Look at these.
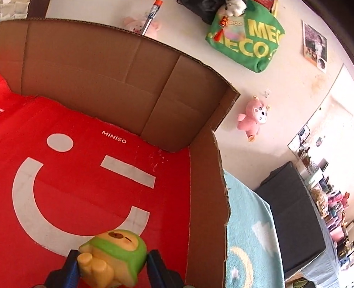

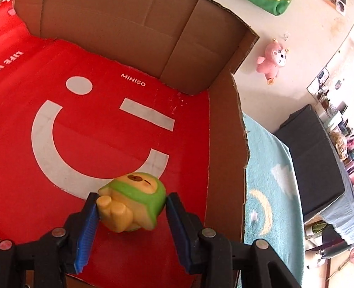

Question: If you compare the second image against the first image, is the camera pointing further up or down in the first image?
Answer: up

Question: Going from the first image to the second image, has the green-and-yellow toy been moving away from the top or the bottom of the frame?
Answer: the bottom

